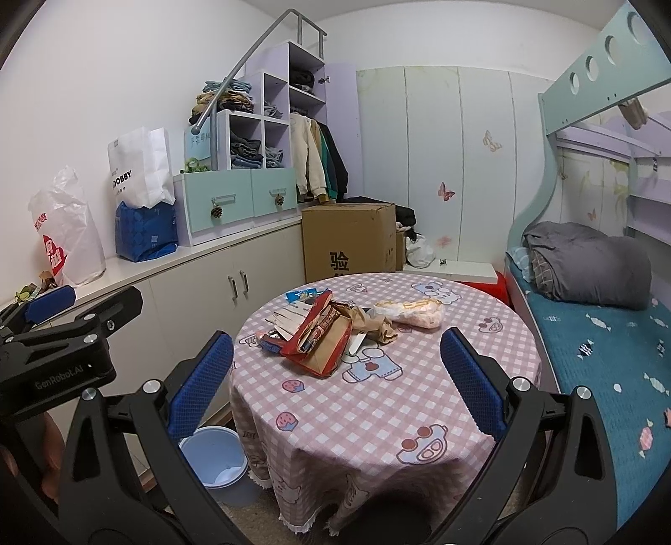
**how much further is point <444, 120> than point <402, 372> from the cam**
approximately 1.18 metres

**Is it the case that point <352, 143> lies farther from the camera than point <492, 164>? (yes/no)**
yes

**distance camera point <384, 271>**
approximately 1.31 metres

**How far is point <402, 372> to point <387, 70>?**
approximately 2.02 metres

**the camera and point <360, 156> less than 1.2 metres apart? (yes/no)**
no

